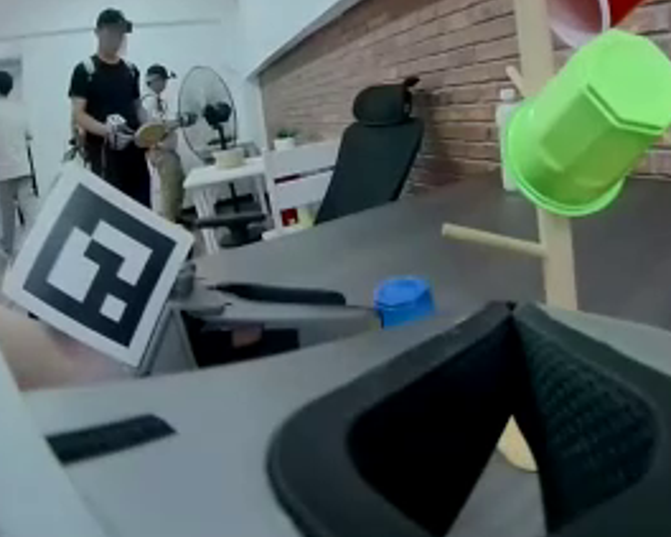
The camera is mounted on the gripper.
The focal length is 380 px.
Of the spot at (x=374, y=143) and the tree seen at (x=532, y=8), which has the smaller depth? the tree seen at (x=532, y=8)
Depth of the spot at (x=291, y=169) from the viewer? 160.0cm
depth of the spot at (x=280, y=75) 325.4cm
